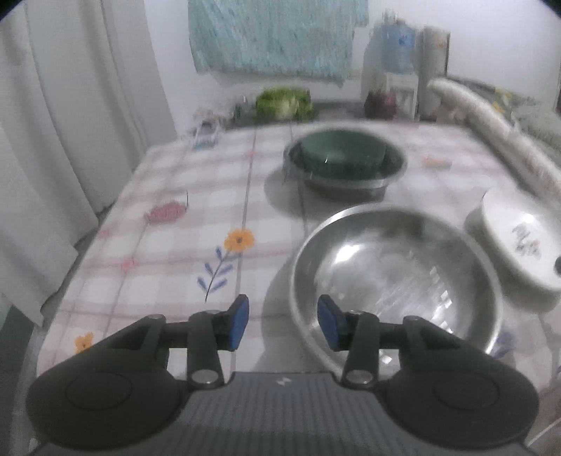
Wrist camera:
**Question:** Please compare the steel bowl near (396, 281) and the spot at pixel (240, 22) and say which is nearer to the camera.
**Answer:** the steel bowl near (396, 281)

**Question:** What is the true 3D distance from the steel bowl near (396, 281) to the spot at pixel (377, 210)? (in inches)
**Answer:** approx. 3.1 inches

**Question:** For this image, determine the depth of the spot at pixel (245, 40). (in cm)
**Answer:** approx. 157.5 centimetres

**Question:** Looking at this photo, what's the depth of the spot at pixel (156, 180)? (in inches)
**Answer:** approx. 16.8 inches

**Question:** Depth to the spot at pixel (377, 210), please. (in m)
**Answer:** approx. 0.268 metres

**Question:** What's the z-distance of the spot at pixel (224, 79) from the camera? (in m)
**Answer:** approx. 1.825 metres

